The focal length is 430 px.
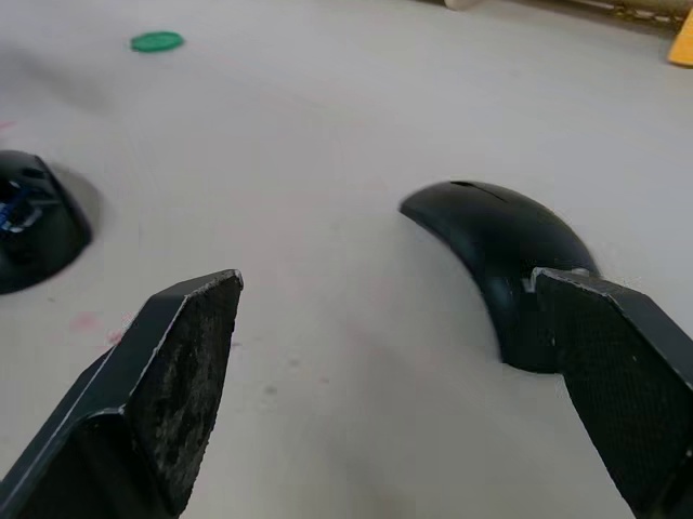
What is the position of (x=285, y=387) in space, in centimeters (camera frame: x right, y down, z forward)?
(-2.1, 4.7, 14.9)

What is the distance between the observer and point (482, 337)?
166mm

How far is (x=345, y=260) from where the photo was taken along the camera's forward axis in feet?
0.649

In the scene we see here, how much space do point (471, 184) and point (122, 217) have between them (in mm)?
180

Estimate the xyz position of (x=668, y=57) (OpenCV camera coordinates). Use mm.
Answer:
(301, -182, 389)

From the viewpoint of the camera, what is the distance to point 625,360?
0.224 feet

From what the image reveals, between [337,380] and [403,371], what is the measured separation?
2.4 cm

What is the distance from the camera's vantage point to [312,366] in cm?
15.6

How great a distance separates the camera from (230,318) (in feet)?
0.306

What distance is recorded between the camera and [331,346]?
16.3 centimetres

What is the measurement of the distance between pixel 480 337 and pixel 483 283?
0.021m

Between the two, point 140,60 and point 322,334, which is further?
point 140,60

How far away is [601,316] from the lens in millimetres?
74

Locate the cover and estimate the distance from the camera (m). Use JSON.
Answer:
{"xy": [498, 244], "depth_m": 0.169}

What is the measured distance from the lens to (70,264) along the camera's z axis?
19.9cm

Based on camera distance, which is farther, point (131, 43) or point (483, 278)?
point (131, 43)

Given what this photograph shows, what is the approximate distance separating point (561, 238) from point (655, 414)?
122 millimetres
